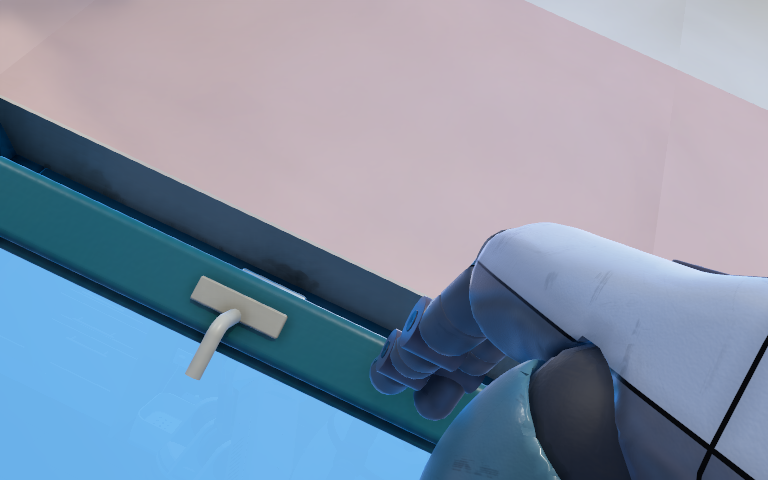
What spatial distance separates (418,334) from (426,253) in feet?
0.718

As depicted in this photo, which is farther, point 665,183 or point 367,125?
point 665,183

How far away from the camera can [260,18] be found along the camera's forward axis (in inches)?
20.04

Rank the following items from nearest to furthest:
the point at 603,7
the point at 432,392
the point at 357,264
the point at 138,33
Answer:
the point at 432,392, the point at 357,264, the point at 138,33, the point at 603,7

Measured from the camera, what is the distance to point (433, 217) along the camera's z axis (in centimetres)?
43.5

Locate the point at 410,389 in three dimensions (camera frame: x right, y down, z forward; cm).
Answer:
(1.4, 8.0, 30.0)

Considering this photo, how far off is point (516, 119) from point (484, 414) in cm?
45.0

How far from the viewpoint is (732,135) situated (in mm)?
572

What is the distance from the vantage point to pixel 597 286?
0.102m

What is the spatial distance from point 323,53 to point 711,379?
47.8 cm

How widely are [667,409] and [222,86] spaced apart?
0.443 m

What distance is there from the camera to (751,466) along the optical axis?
65mm

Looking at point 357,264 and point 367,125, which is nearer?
point 357,264

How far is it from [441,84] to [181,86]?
0.227 m

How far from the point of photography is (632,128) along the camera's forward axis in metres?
0.543

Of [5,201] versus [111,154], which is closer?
[5,201]

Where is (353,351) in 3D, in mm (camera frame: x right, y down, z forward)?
(-16, 60, 302)

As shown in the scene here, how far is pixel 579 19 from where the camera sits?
2.035 feet

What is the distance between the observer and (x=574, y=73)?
568 mm

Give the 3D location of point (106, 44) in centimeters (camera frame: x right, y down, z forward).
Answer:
(-22.5, -15.9, 45.3)

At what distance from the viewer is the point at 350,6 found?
0.546 m

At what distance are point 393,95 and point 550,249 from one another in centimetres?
39.4

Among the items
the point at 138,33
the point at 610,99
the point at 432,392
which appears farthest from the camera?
the point at 610,99
